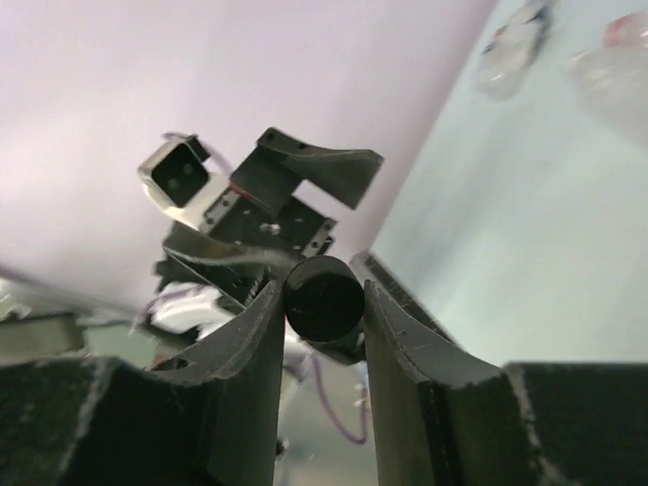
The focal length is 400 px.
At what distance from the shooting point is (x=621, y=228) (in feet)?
1.173

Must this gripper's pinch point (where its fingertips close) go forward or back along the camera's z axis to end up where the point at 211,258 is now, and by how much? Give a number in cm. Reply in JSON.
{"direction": "forward", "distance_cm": 11.9}

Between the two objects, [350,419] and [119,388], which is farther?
[350,419]

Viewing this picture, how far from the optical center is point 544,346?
0.384m

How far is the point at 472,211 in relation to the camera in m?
0.564

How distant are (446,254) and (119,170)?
59.3 cm

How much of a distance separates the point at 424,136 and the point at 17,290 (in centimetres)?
83.5

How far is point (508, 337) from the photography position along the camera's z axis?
1.402 ft

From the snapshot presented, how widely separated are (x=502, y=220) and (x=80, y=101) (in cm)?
70.3

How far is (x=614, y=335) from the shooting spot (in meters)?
0.329

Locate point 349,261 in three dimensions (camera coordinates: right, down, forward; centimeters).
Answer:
(4.7, 3.6, 88.3)

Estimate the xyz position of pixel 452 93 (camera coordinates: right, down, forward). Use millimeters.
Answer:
(235, -288, 749)

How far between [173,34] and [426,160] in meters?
0.498

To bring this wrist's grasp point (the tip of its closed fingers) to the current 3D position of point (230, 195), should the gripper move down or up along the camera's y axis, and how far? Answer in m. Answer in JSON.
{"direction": "up", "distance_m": 0.057}

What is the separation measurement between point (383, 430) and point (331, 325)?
4.4 cm

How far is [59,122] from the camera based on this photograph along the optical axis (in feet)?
2.208

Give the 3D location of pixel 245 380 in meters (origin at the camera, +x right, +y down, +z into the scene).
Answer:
(-0.016, 0.027, 0.078)

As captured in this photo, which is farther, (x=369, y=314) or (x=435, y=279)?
(x=435, y=279)

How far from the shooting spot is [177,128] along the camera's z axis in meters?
0.719

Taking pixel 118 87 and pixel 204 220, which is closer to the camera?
pixel 204 220

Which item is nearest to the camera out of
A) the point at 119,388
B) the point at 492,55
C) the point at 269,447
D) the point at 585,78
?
the point at 119,388

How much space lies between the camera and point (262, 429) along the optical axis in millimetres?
97

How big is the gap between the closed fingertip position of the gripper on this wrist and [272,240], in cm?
17.4

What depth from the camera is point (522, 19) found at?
544 millimetres

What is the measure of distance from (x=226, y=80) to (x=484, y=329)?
0.596 meters

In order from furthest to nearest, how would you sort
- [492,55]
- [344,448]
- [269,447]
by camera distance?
[344,448]
[492,55]
[269,447]

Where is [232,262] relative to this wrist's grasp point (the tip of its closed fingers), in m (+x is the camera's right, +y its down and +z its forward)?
(-0.062, -0.005, 0.110)
